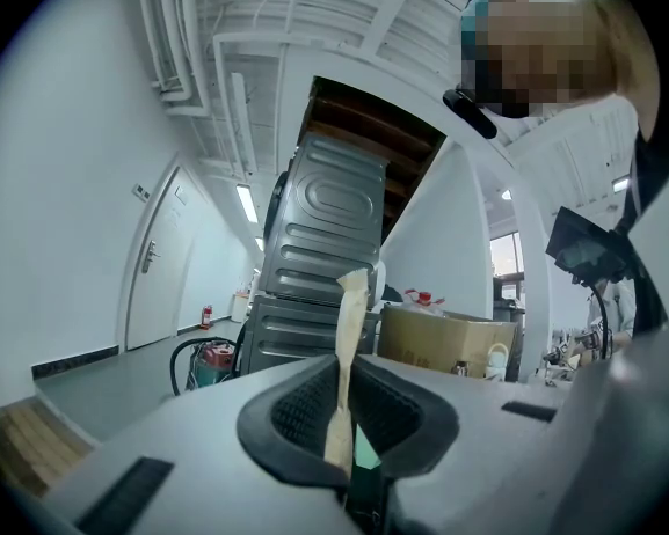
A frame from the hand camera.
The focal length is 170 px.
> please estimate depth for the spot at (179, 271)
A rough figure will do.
1.9 m.
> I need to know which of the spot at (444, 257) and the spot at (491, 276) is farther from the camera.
The spot at (444, 257).
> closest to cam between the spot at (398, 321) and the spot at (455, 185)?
The spot at (398, 321).
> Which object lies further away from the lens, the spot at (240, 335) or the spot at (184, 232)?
The spot at (184, 232).
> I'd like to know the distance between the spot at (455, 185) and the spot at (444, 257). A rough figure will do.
0.7 m.
